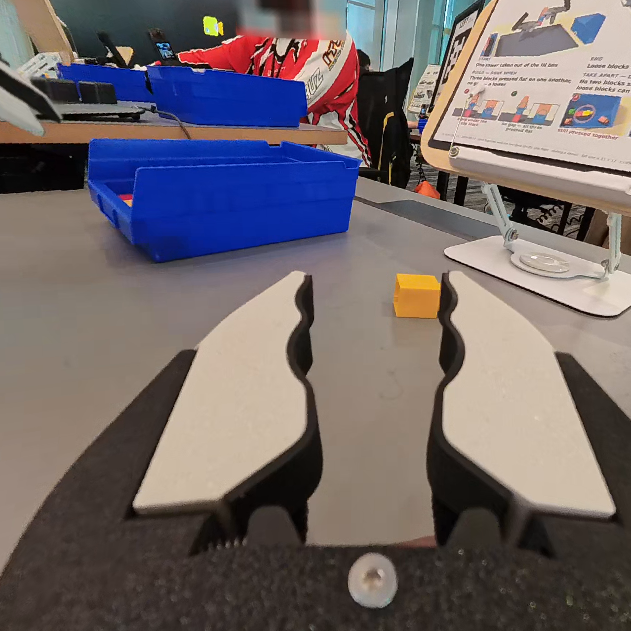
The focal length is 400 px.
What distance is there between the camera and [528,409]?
72 millimetres

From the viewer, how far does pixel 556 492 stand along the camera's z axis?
0.192ft

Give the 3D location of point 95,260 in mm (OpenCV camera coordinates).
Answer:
(-227, -59, 468)

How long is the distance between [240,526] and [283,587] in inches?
0.77

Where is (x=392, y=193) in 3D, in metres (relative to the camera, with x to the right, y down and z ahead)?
(0.177, -0.270, 0.855)

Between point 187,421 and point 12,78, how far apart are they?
0.453 m

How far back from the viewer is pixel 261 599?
5.0 cm

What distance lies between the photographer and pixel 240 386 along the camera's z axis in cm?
8.6

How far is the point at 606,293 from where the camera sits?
40.8 centimetres

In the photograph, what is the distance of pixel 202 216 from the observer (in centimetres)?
45.9

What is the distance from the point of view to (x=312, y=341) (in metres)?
0.328

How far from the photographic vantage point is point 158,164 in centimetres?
59.9

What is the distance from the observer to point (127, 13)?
3367 millimetres

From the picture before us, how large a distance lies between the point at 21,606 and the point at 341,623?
41mm

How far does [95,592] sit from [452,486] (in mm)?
55

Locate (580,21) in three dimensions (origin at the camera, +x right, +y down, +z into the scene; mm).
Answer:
(274, -303, 362)
